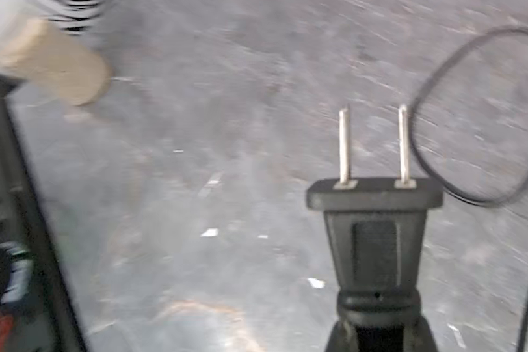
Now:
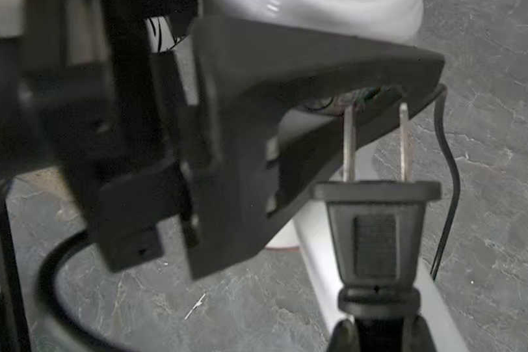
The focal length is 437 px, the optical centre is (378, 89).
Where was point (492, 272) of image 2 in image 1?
[498, 127]
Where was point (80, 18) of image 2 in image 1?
moved
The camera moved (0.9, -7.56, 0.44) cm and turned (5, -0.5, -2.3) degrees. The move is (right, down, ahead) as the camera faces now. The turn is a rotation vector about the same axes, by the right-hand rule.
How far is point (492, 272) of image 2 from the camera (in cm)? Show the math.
Same point in image 1: (498, 127)
Lens distortion: small, but non-square pixels can throw off triangulation
Depth: about 36.4 cm
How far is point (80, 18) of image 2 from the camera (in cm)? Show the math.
Same point in image 1: it moved, so can't triangulate
Depth: about 8.6 cm
